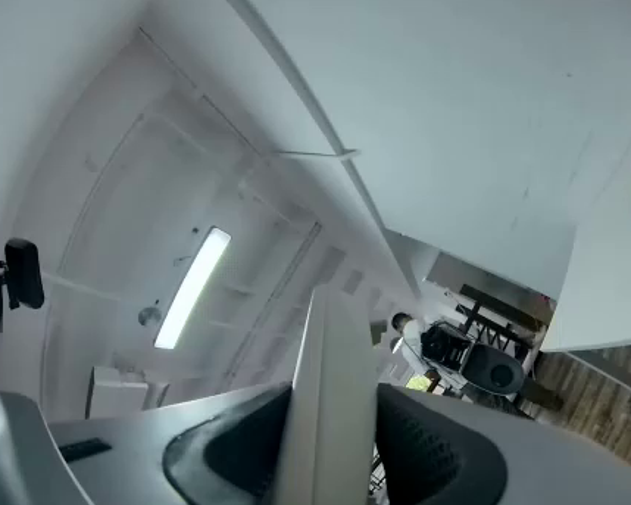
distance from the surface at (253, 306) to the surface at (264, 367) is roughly 151 centimeters
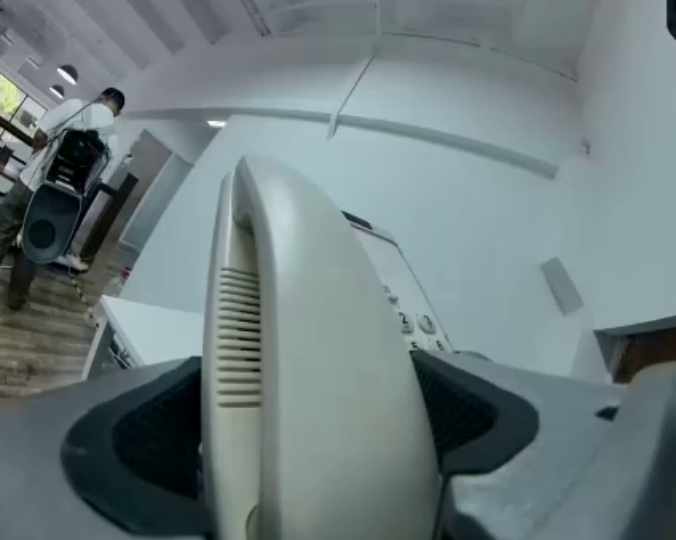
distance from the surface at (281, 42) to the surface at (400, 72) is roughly 161 centimeters
